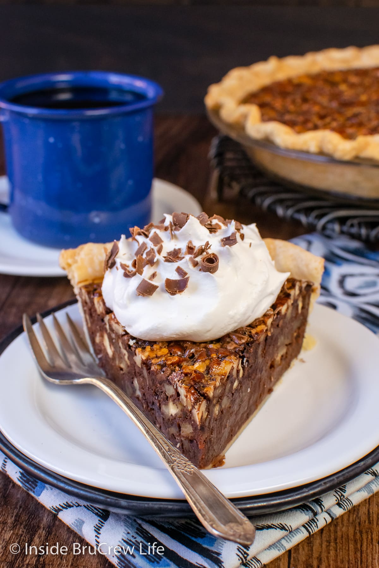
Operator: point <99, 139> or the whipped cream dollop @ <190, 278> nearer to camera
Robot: whipped cream dollop @ <190, 278>
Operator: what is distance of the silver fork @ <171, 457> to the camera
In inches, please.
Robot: 12.4
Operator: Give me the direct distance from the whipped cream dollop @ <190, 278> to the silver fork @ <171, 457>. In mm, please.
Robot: 75
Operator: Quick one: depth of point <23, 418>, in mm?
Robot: 337
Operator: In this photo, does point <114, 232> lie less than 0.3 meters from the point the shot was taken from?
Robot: No.
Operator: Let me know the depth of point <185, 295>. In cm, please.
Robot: 34.8
